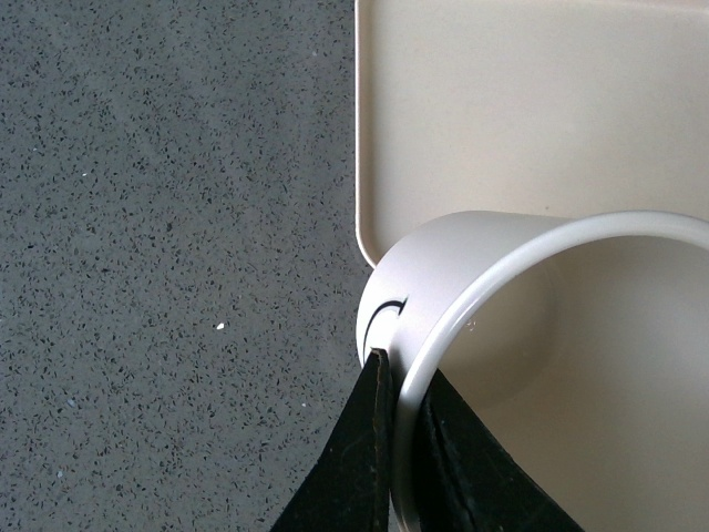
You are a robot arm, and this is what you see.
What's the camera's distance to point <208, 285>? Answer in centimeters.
26.1
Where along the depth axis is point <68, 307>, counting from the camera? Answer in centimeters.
24.8
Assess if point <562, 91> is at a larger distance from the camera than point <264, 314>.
Yes
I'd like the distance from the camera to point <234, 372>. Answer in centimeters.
25.6
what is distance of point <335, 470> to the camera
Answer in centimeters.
6.4
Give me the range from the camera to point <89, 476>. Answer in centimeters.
23.6
